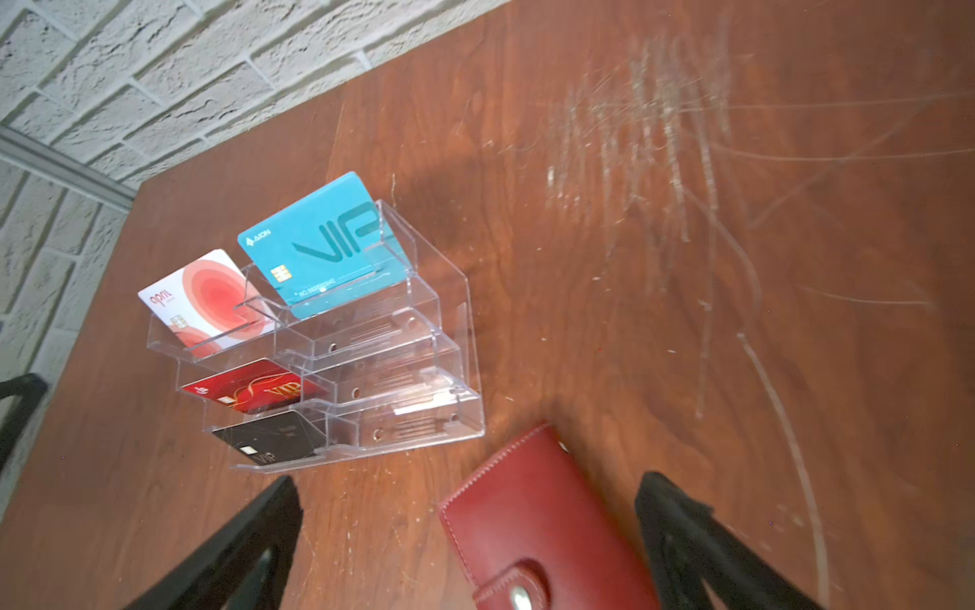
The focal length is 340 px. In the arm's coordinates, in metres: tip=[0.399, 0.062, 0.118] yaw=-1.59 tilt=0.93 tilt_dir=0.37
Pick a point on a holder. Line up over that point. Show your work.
Holder: pixel (544, 527)
Where the gripper would land: (545, 469)
Error right in the picture ≈ -0.003 m
Error up in the picture ≈ -0.024 m
Picture right, in the arm's axes = (cos(yaw), sin(yaw)) = (cos(-1.59), sin(-1.59)) = (-0.019, -1.000)
Picture up, in the arm's axes = (-sin(yaw), cos(yaw)) = (1.000, -0.019)
Move = error right · picture right + error up · picture up = -0.003 · (-0.019, -1.000) + (-0.024) · (1.000, -0.019) = (-0.024, 0.003) m
Target = tip + move = (0.399, 0.062) + (-0.024, 0.003) = (0.375, 0.065) m
Length of the move = √((-0.024)² + 0.003²) = 0.024 m
Already lined up (within 0.02 m)? 0.024 ≥ 0.02, so no
